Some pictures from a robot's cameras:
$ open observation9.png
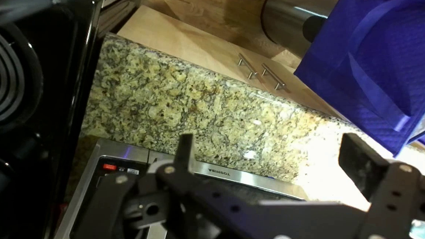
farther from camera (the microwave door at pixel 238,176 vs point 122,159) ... microwave door at pixel 238,176
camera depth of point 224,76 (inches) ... 21.3
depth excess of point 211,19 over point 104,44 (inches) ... 32.3
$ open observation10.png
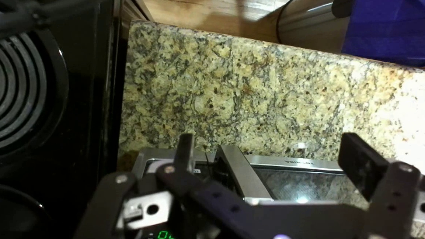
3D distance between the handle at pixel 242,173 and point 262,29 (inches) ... 44.6
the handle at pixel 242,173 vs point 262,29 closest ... handle at pixel 242,173
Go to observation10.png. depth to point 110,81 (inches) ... 15.1
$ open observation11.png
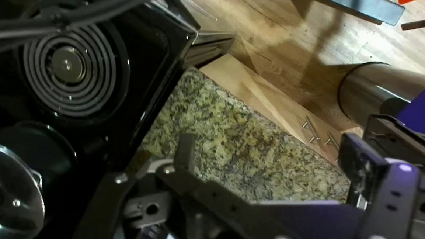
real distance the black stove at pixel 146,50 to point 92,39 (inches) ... 3.8
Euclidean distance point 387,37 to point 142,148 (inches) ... 47.1
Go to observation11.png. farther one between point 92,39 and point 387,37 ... point 387,37
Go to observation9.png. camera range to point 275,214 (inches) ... 3.4
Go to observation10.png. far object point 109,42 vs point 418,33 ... point 418,33
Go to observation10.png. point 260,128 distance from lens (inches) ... 18.4
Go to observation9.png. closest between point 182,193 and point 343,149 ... point 182,193
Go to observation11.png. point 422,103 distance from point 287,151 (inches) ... 14.6
